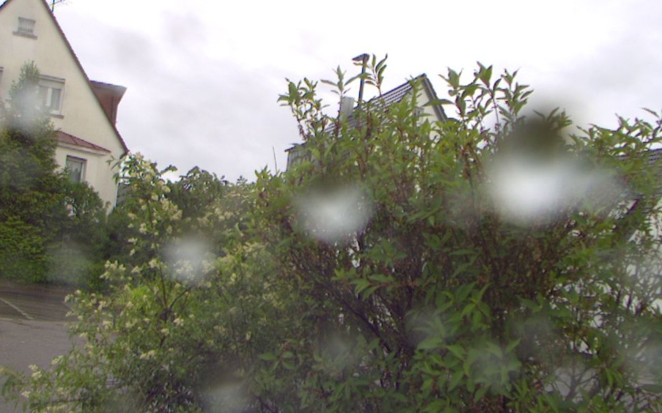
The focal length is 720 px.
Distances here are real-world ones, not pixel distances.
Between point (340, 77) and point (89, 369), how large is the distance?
19.9 ft

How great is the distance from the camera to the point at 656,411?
2.16 metres

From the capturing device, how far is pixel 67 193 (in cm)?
2485

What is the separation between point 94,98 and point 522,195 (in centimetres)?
2773

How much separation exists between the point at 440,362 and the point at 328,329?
62 cm

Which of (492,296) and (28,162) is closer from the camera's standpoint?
(492,296)

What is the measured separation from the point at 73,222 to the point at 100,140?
4484mm

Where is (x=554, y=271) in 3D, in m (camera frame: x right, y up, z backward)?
(0.60, -0.17, -2.02)

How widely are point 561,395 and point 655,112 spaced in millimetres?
1138

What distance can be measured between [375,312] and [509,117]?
2.21ft

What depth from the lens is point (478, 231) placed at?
6.81 feet

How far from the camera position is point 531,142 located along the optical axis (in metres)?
2.15

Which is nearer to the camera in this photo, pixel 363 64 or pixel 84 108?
pixel 363 64

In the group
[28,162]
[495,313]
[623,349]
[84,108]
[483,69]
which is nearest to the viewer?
[495,313]

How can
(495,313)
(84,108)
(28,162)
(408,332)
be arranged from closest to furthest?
(495,313)
(408,332)
(28,162)
(84,108)

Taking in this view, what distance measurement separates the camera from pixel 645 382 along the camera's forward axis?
7.81 feet

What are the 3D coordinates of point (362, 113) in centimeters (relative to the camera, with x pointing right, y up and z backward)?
(10, 30, -257)

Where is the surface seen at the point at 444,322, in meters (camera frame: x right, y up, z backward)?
(0.34, -0.34, -2.21)

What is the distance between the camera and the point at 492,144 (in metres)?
2.15

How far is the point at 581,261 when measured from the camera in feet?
7.01

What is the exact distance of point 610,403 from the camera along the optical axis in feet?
8.22

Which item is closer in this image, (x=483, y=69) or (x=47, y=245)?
(x=483, y=69)

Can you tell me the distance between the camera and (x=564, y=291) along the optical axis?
221 cm
